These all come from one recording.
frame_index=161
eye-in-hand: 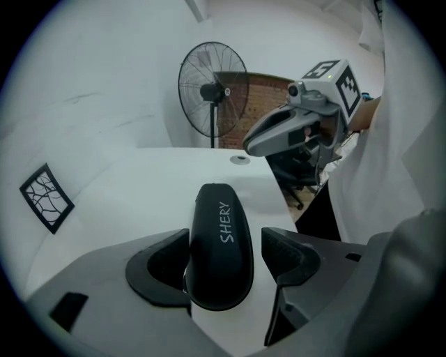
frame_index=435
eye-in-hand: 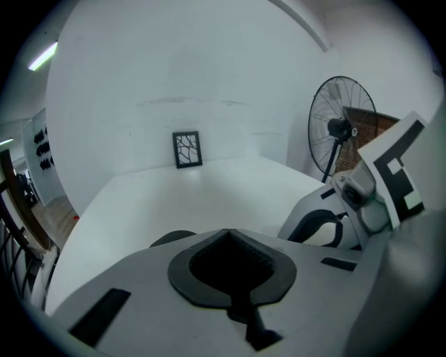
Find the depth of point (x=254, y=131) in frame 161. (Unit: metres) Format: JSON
{"estimate_m": 0.147}
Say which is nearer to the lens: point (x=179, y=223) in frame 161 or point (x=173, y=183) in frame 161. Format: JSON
{"estimate": "point (x=179, y=223) in frame 161"}
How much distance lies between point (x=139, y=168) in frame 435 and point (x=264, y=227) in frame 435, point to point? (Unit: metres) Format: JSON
{"estimate_m": 0.524}
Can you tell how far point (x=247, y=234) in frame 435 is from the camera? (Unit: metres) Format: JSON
{"estimate_m": 0.095}
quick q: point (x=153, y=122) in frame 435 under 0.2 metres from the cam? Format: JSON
{"estimate": false}
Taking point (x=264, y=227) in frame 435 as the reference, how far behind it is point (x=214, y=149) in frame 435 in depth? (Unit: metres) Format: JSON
{"estimate_m": 0.330}
